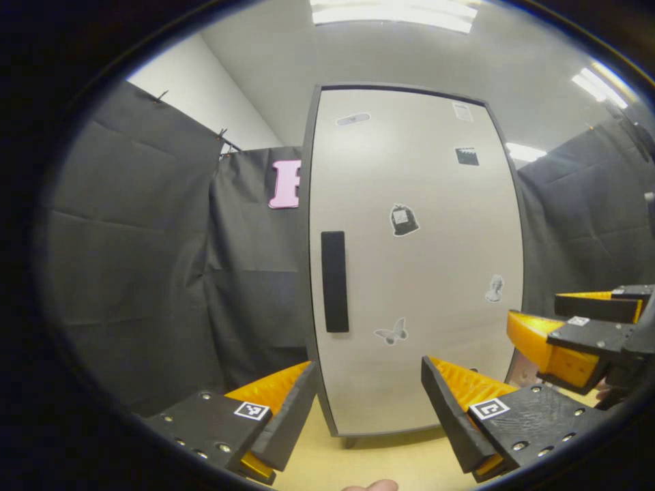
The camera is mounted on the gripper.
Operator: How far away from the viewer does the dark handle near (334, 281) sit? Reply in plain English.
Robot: In this image, the depth of the dark handle near (334, 281) is roughly 11.5in.
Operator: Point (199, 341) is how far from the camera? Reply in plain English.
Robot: From the lens, point (199, 341) is about 31.8in away.
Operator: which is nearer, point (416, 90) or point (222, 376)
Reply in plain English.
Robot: The nearer to the camera, of point (416, 90) and point (222, 376), is point (416, 90).
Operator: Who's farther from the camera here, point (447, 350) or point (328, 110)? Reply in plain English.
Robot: Of point (447, 350) and point (328, 110), the one sitting further away is point (328, 110).
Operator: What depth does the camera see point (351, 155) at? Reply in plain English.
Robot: The estimated depth of point (351, 155) from the camera is 13.4in.
